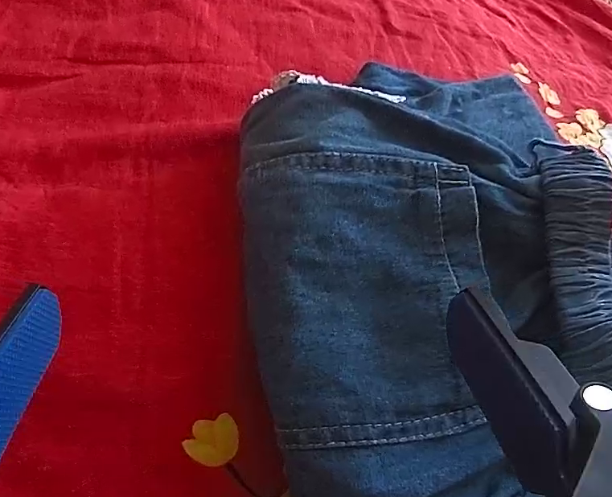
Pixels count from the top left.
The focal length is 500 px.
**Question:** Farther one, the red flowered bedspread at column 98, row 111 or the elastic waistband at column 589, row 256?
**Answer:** the red flowered bedspread

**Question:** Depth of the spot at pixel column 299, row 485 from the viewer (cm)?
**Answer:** 13.5 cm

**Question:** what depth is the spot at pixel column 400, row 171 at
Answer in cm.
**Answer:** 17.5 cm

